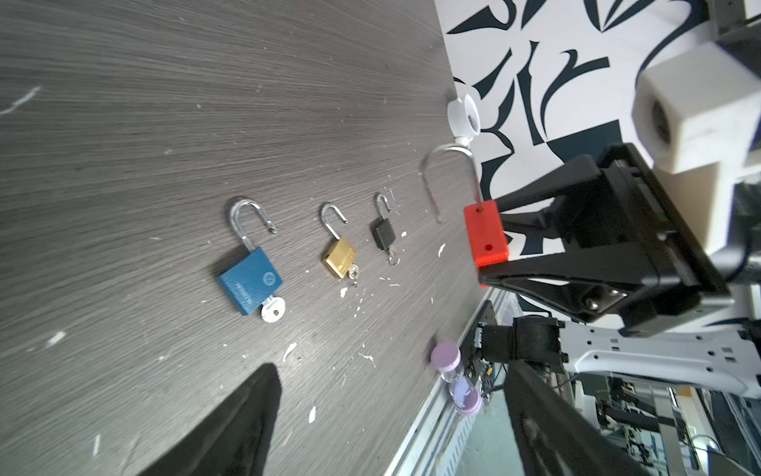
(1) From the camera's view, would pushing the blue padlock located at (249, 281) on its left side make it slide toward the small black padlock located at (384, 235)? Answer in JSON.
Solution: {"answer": "yes"}
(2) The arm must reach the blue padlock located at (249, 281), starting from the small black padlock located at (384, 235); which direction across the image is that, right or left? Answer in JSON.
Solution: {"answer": "left"}
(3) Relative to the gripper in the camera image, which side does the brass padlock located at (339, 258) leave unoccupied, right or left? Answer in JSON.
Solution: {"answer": "right"}
